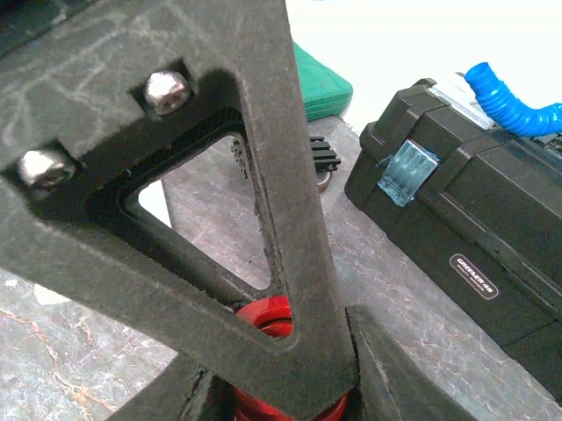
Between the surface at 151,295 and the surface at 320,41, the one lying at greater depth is the surface at 320,41.
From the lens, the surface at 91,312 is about 29 cm away.
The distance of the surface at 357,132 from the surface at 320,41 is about 20 cm.
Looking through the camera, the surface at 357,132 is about 63 cm away.
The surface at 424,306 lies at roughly 40 cm from the camera.
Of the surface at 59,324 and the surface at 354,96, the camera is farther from the surface at 354,96.
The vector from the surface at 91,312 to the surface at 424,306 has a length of 35 cm.
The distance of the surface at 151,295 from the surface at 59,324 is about 29 cm.
